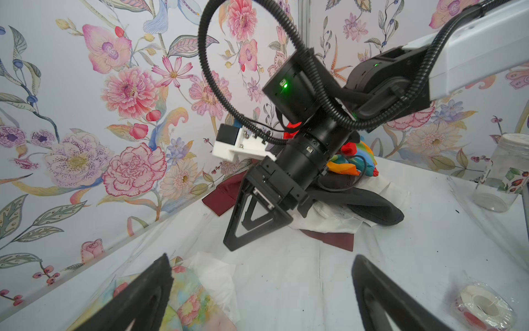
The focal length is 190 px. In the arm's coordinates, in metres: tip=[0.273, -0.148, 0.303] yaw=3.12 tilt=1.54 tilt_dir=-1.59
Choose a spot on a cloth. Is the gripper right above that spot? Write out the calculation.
Cloth: at (193, 313)
Spot straight below the gripper: below the image
Error right in the image ≈ -0.152 m
Error up in the image ≈ 0.114 m
Image right, in the arm's axes = (cos(yaw), sin(yaw)) = (cos(3.12), sin(3.12)) = (-1.000, 0.022)
Image up, in the arm's axes = (-sin(yaw), cos(yaw)) = (-0.022, -1.000)
Move = error right · image right + error up · image up = -0.152 · (-1.000, 0.022) + 0.114 · (-0.022, -1.000) = (0.149, -0.117) m
New position = tip + move = (0.273, -0.148) + (0.149, -0.117) = (0.422, -0.265) m
Distance to move = √(0.149² + (-0.117)²) = 0.189 m
Lined up (within 0.02 m)? 0.189 ≥ 0.02, so no
